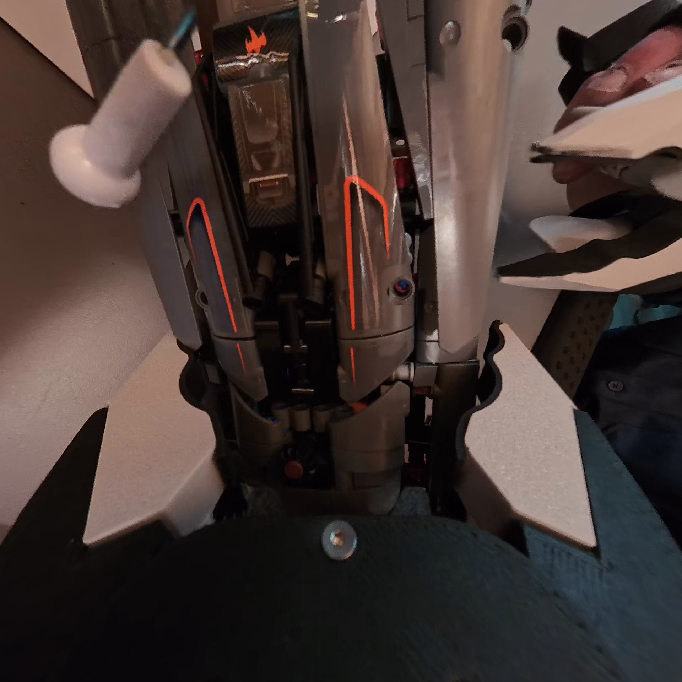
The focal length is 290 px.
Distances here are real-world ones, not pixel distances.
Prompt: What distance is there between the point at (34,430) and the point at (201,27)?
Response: My estimate is 168 millimeters.

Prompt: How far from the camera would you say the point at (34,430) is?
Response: I'd say 130 millimeters.

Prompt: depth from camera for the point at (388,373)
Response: 86 millimeters, roughly.

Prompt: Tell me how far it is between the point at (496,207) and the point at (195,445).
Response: Best guess: 100 millimeters.

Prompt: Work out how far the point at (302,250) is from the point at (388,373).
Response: They're about 43 millimeters apart.

